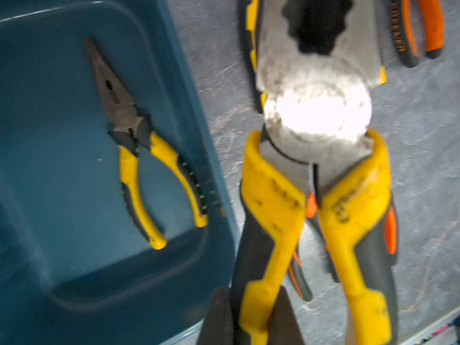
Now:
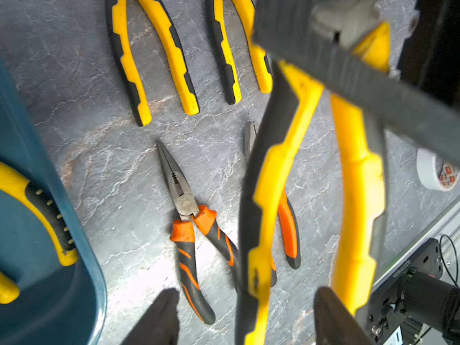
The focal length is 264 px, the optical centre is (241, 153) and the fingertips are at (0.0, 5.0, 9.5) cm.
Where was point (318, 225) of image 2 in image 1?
[417, 225]
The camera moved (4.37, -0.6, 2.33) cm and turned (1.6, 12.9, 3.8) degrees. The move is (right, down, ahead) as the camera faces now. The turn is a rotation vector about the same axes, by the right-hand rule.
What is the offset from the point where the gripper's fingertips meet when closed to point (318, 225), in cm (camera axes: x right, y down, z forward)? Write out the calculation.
Match in image 1: (417, 225)
Lens distortion: small
Without the rotation = (417, 225) rotated by (-1.6, -12.9, -3.8) degrees = (346, 216)
Parallax in x = 346 − 318 = 28 px
Pixels from centre = 346 − 241 = 105 px
Depth = (focal length × move right − pixels from centre × move ahead) / parallax = (264 × 4.37 − 105 × 2.33) / 28 = (1153.68 − 244.65) / 28 = 909.03 / 28 = 32.5 cm
Right of the camera ≈ 9.5 cm
Down from the camera ≈ 8.3 cm
From the fingertips = (right, down, depth) − fingertips = (9.5, 8.3, 32.5) − (0.0, 5.0, 9.5) = (9.5, 3.3, 23.0) cm
Between the fingers? no
